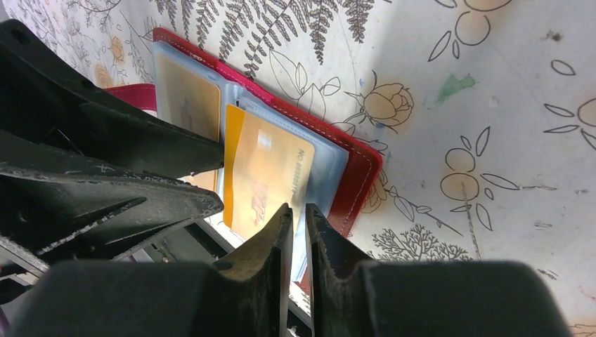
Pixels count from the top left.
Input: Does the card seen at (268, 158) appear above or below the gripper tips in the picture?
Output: above
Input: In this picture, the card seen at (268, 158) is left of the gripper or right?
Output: left
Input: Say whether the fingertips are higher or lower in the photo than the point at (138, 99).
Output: lower
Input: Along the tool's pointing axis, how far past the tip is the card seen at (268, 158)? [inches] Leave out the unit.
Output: 0.8
